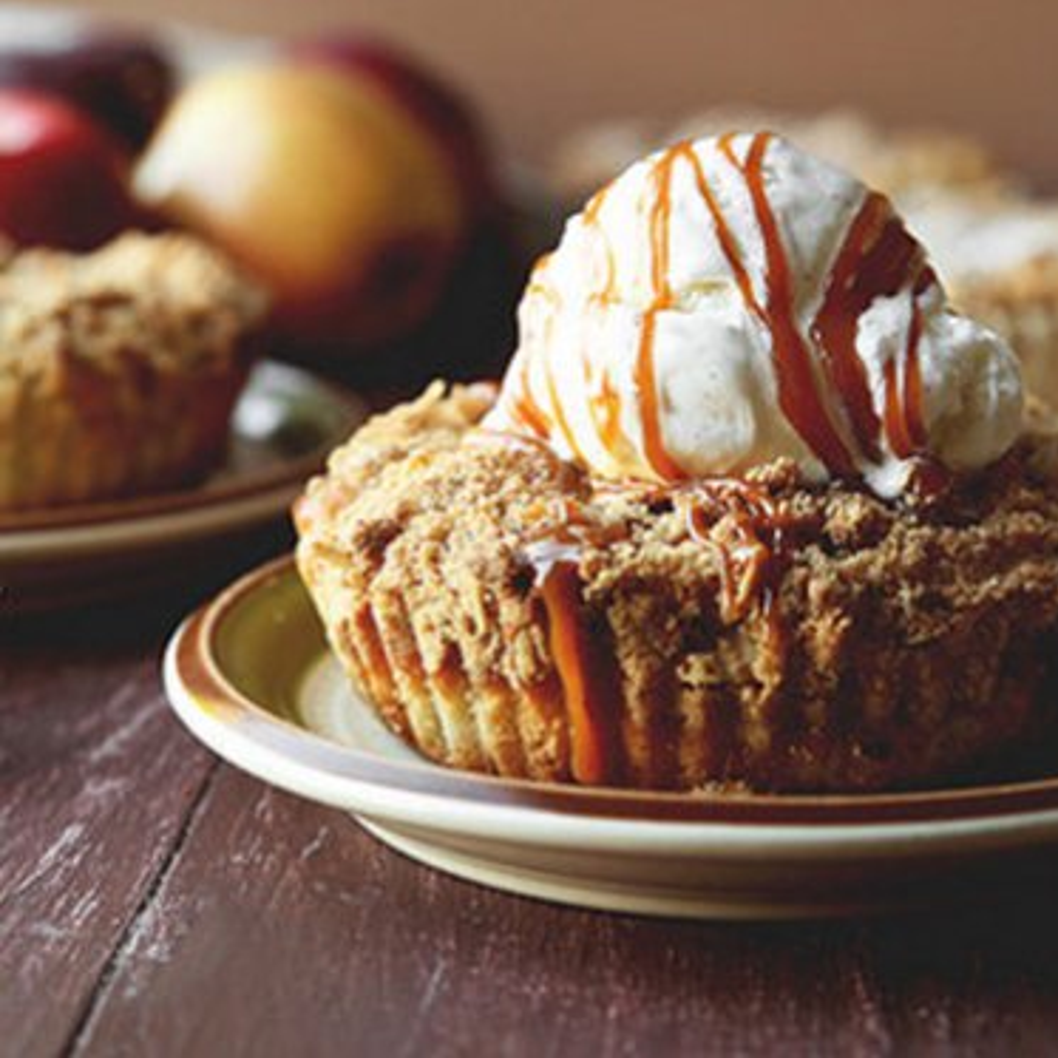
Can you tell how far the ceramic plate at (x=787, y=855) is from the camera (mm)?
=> 444 millimetres
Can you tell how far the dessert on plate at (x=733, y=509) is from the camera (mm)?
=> 481 millimetres
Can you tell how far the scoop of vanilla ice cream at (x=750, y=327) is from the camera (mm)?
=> 493 millimetres
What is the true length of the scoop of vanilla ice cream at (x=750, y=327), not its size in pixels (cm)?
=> 6.8 centimetres
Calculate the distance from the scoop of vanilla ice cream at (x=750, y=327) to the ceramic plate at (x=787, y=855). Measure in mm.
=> 81 millimetres
